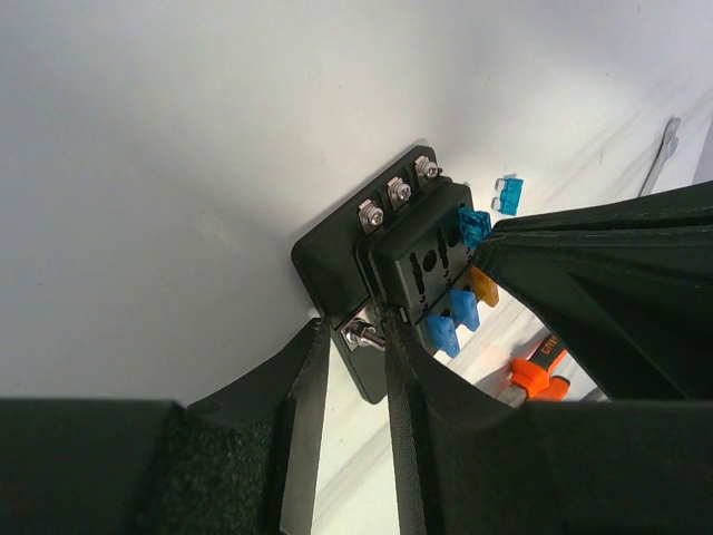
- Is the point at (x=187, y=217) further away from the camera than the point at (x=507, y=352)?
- nope
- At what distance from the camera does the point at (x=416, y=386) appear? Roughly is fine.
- The point at (x=416, y=386) is at a depth of 3 inches.
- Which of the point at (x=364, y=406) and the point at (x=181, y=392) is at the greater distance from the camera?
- Looking at the point at (x=364, y=406) and the point at (x=181, y=392), the one further back is the point at (x=364, y=406).
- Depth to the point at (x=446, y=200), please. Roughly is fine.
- The z-distance from the camera to the point at (x=446, y=200) is 6 inches.
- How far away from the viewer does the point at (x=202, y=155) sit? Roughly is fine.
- The range from the camera to the point at (x=202, y=155) is 4 inches.
